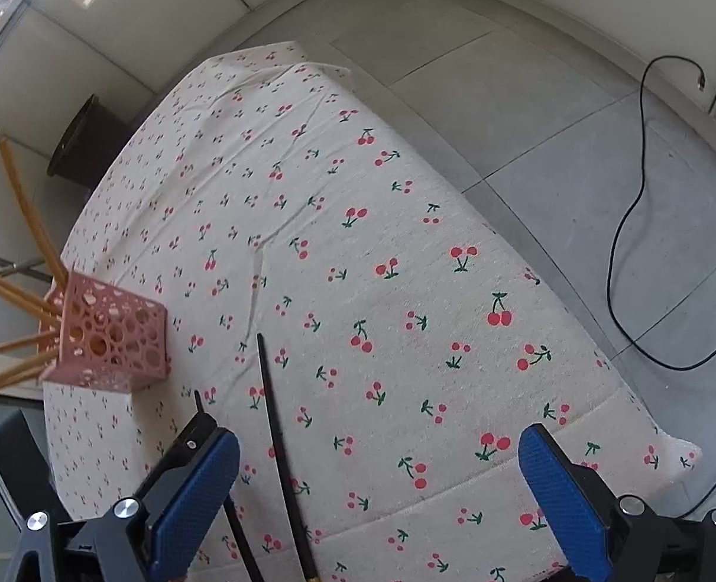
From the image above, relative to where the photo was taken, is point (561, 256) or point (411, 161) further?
point (561, 256)

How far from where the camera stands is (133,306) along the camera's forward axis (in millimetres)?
261

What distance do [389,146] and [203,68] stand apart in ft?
1.22

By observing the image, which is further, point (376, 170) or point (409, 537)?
point (376, 170)

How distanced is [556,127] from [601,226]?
0.18m

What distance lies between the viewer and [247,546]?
19.3 centimetres

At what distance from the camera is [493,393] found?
0.16 meters

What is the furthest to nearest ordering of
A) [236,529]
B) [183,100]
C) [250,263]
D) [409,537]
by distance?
[183,100] → [250,263] → [236,529] → [409,537]

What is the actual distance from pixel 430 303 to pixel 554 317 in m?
0.07

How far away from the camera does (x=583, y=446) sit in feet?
0.45

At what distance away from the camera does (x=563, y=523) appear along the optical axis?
0.223ft

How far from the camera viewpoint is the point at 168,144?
1.228 ft

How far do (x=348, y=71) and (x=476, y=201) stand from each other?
0.810 ft

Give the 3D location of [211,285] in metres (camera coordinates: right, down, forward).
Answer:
(-0.114, -0.006, 0.270)

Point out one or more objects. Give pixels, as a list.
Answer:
- black cable (632, 206)
- dark round stool (85, 142)

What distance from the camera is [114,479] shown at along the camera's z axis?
275 mm

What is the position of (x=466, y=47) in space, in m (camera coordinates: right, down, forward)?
(0.202, -0.492, 0.584)

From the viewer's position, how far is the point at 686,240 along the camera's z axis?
336 mm
